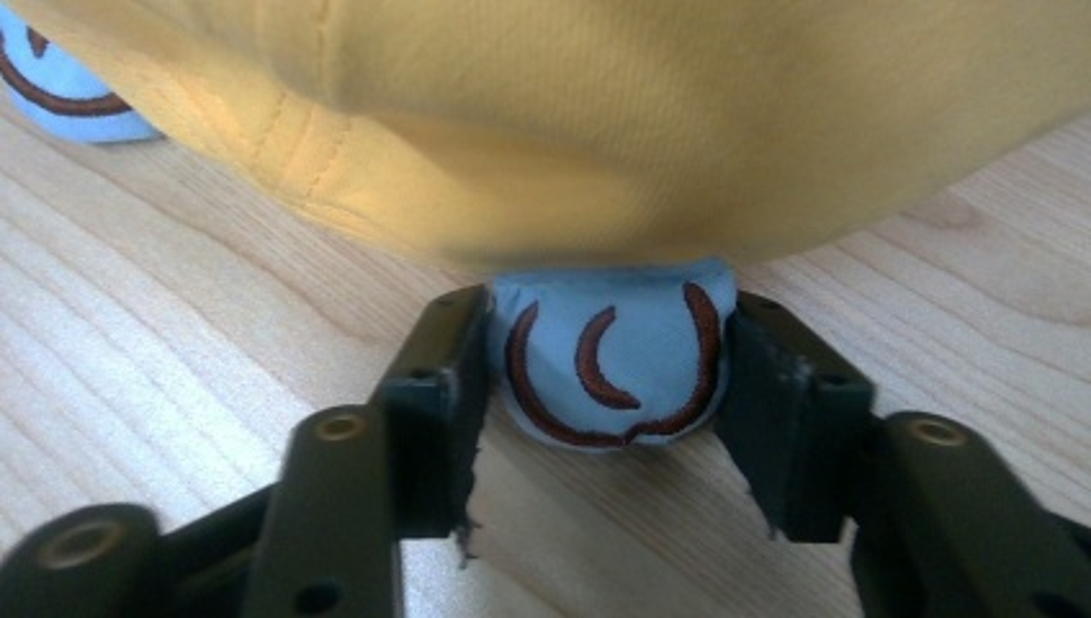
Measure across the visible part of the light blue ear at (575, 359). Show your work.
Physical size ~ 3.6 cm
Opposite edges: (493, 365), (724, 351)
Size in pixels = sqrt((724 - 493)**2 + (365 - 351)**2) = 231 px
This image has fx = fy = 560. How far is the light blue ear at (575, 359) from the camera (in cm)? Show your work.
Distance = focal length * physical size / size in pixels = 560 * 3.6 / 231 = 8.7 cm
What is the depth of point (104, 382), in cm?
11.1
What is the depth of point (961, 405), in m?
0.110
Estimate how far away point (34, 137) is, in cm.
12.2
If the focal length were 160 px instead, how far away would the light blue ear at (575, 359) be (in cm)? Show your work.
Distance = focal length * physical size / size in pixels = 160 * 3.6 / 231 = 2.5 cm
